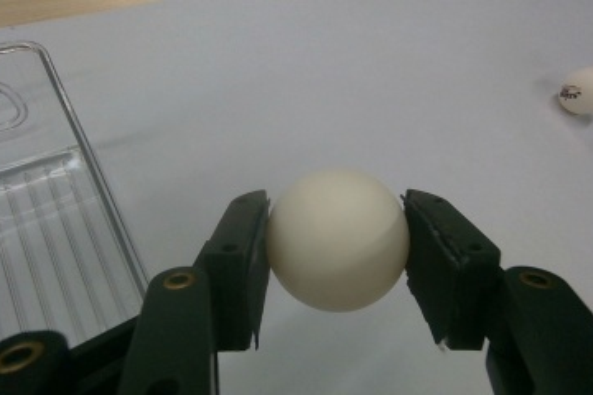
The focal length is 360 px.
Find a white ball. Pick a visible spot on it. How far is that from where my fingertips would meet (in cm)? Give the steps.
Where the fingertips would meet: pixel (332, 221), depth: about 11.4 cm
White ball: pixel (336, 237), depth: about 8.6 cm
Ahead = object depth - fingertip depth = 8.6 - 11.4 = -2.8 cm
Right of the fingertips: about -0.1 cm
Down from the fingertips: about 0.2 cm
Straight-line distance = sqrt(ahead^2 + right^2 + down^2) = sqrt((-2.8)^2 + (-0.1)^2 + 0.2^2) = 2.8 cm
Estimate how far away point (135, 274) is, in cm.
19.1
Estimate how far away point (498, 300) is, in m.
0.069
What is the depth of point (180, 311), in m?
0.060
